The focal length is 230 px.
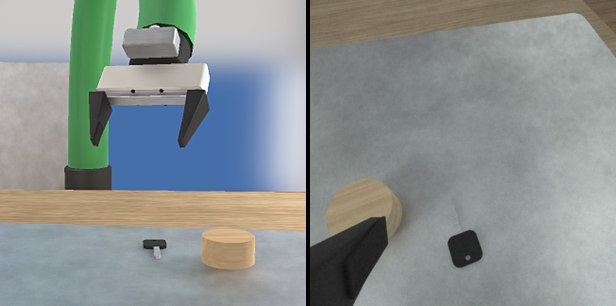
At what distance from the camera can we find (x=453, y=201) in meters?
0.21

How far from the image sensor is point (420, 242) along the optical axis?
198 mm

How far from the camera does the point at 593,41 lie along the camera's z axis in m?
0.32

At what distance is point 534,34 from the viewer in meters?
0.34

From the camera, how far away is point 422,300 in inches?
6.96

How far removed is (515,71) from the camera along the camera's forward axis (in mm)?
297

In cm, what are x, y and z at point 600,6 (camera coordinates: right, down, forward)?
(108.9, -115.5, 177.0)

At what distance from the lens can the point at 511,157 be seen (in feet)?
0.76

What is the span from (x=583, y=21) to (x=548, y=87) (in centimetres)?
15.5

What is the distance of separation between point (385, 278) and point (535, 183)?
149 mm

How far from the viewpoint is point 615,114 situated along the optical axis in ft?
0.82

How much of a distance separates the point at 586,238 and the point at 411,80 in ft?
0.85

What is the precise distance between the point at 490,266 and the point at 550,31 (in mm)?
327

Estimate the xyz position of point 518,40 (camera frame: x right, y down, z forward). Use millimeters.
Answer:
(80, -162, 330)

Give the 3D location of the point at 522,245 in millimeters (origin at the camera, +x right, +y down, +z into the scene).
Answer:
(49, 76, 189)

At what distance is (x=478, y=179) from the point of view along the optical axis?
22.3 cm
